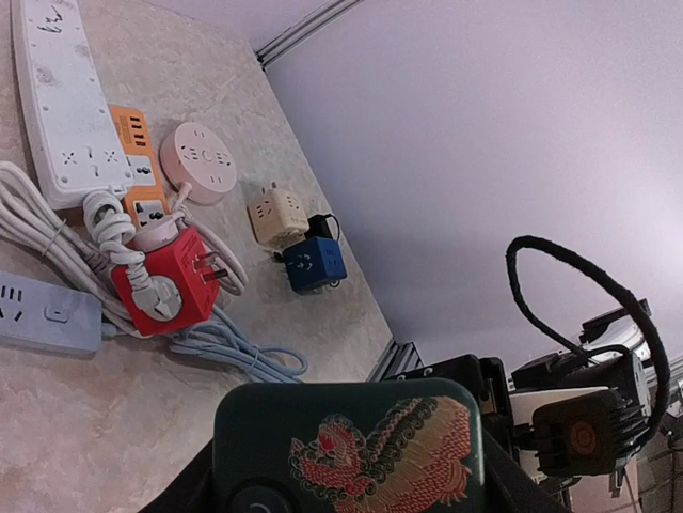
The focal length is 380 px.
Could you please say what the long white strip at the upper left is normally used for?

Powering several electrical devices

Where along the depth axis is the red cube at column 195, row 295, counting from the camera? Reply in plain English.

Along the camera's viewing axis, the red cube at column 195, row 295 is 25.4 centimetres out.

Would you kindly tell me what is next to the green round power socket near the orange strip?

The round socket is pink, not green.

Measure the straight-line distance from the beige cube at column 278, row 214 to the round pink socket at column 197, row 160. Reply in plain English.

The beige cube at column 278, row 214 and the round pink socket at column 197, row 160 sit about 12.2 centimetres from each other.

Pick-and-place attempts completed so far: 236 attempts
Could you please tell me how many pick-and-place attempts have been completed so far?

So far, 236 attempts have been completed.

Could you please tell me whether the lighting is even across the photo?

No, it is fairly dim overall, with a brighter patch on the pale surface at the right.

